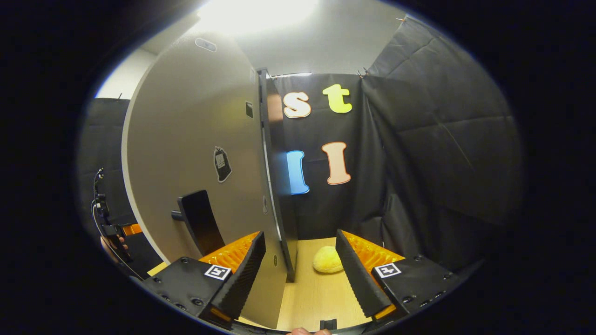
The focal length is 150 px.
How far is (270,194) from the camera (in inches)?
14.99

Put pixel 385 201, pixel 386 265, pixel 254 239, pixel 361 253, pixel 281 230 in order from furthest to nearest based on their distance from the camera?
pixel 385 201 → pixel 281 230 → pixel 254 239 → pixel 361 253 → pixel 386 265

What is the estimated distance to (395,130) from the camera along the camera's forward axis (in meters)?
0.641

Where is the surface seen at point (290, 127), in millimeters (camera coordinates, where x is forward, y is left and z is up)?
(899, 53, 314)

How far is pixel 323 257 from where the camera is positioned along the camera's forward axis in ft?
1.773

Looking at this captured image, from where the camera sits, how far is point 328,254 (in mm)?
545

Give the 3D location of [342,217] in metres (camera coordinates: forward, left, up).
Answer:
(0.947, -0.295, -0.366)

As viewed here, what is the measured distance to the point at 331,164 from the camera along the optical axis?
91.5 centimetres

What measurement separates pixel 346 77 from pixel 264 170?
3.609 ft

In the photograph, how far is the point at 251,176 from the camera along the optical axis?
28.5cm

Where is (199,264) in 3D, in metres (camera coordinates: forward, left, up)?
(0.063, 0.066, -0.070)

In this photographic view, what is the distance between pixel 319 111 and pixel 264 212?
2.727 feet

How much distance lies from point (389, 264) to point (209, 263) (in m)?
0.124

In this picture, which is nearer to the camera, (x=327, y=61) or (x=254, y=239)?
(x=254, y=239)

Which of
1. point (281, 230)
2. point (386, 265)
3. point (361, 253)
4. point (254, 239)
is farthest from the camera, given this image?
point (281, 230)

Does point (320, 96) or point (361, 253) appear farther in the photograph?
point (320, 96)

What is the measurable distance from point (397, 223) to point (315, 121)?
2.934 ft

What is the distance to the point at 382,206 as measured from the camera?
0.851 metres

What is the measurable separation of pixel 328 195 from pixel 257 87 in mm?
794

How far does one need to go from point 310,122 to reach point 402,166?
630 mm

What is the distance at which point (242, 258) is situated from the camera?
0.089 m

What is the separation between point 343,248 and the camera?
0.117 meters
